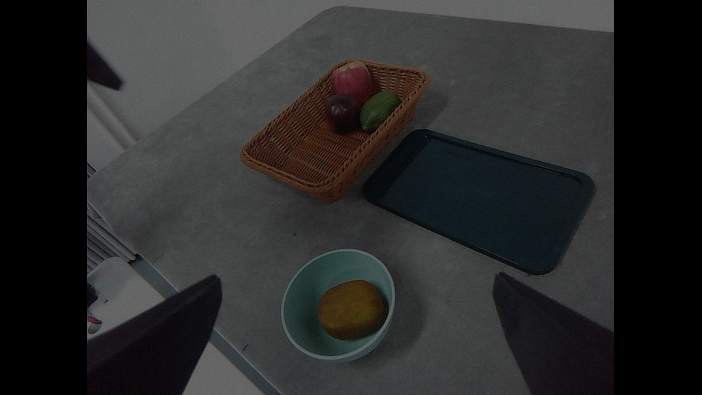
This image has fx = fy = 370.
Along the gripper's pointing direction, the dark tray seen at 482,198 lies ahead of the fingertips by 35 centimeters.
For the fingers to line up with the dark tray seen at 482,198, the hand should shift 16 centimeters to the right.
